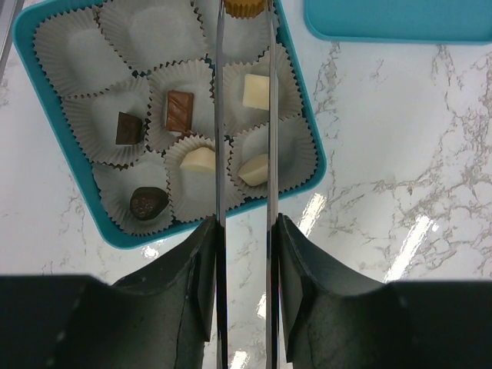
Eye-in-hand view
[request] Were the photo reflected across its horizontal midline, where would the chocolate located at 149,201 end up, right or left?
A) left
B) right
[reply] A
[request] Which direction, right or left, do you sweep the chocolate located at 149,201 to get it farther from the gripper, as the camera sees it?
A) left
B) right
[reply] A
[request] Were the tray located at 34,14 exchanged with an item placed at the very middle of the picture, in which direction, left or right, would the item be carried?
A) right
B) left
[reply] B
